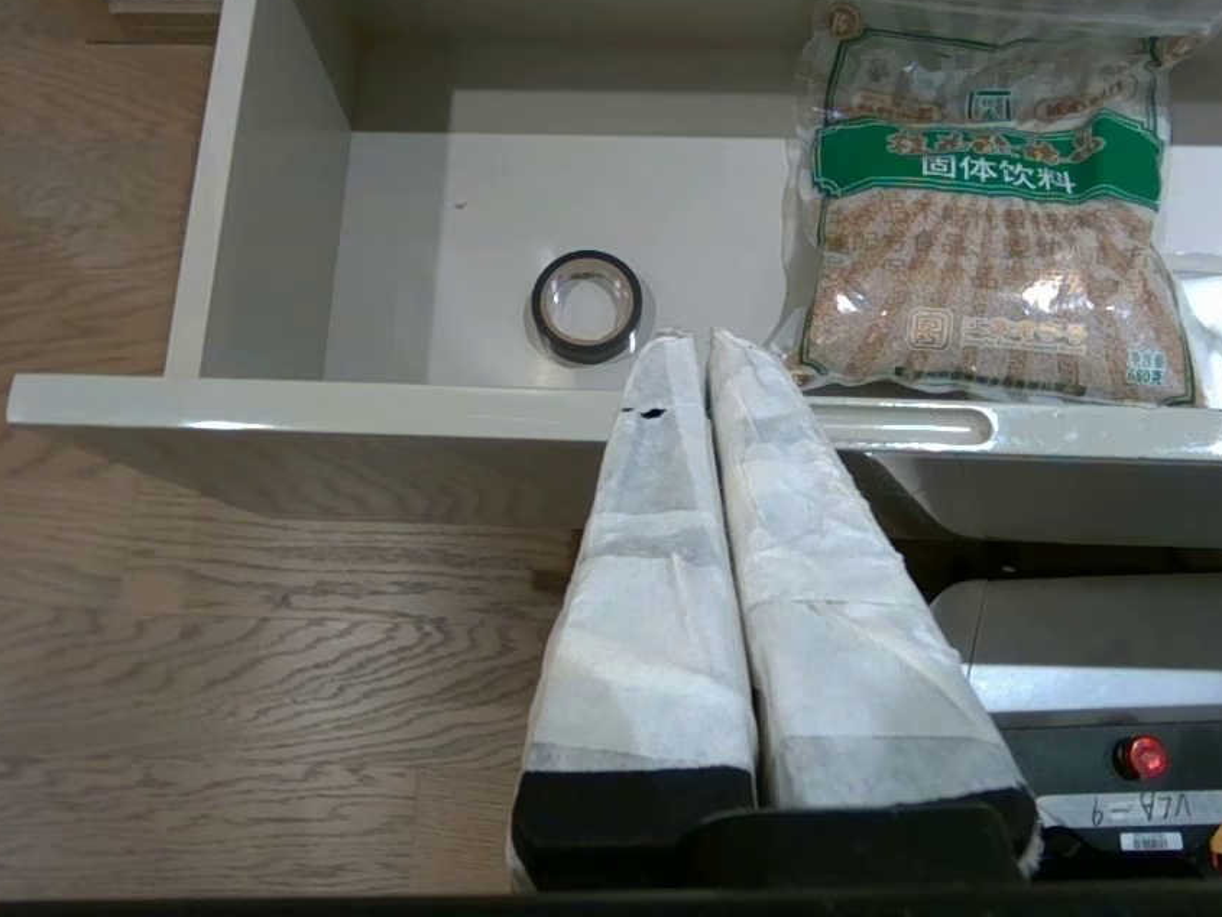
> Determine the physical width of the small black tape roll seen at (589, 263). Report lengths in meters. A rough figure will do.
0.06 meters
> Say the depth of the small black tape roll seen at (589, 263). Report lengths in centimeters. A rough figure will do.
Approximately 55 centimeters.
